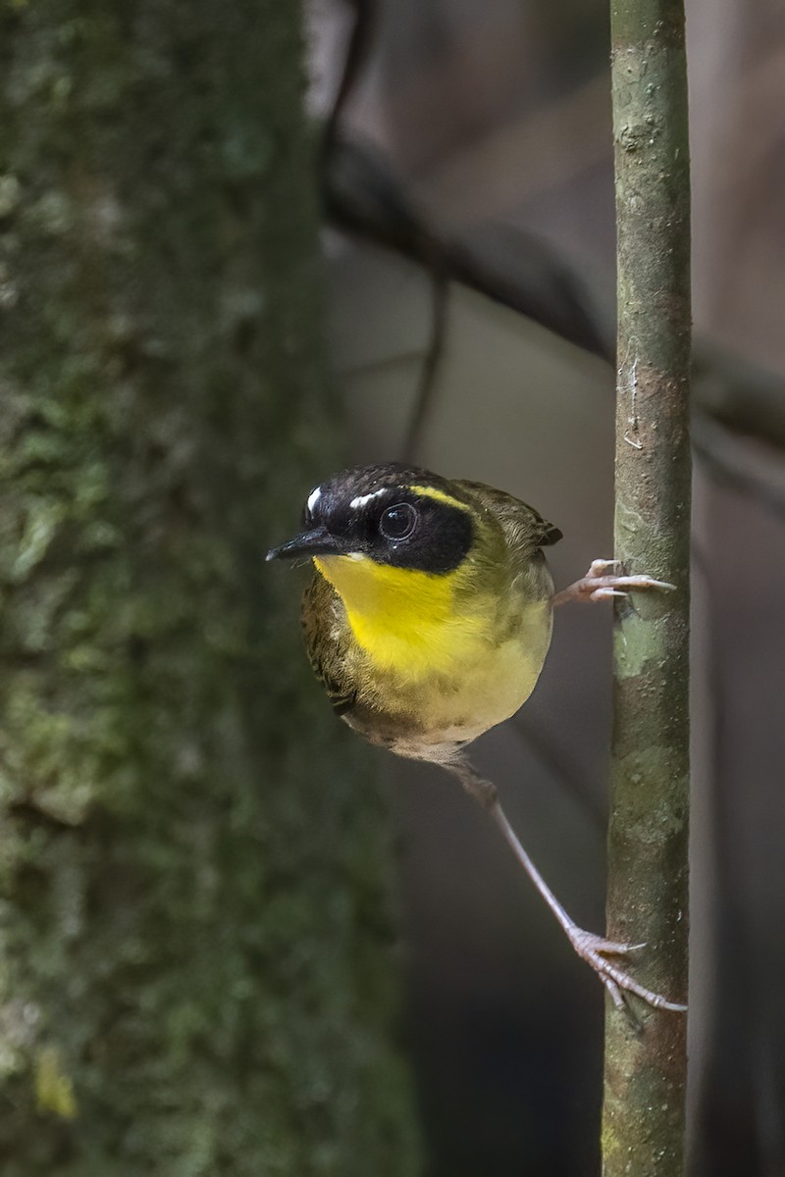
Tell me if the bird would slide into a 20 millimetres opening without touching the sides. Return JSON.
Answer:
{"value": false}
